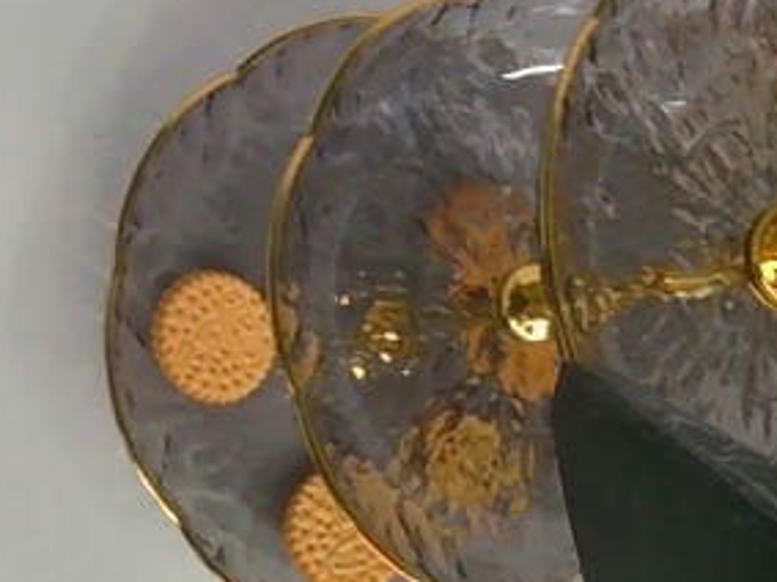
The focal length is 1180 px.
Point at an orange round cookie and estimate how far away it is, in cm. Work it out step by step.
Pixel: (212, 333)
Opposite edges: (212, 273), (212, 404)
Size in pixels = 404 - 273 = 131 px
True size: about 4.9 cm
Distance from the camera = focal length * true size / size in pixels = 1180 * 4.9 / 131 = 44.1 cm
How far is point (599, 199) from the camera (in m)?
0.229
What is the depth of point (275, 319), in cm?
31.2
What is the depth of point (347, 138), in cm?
31.7
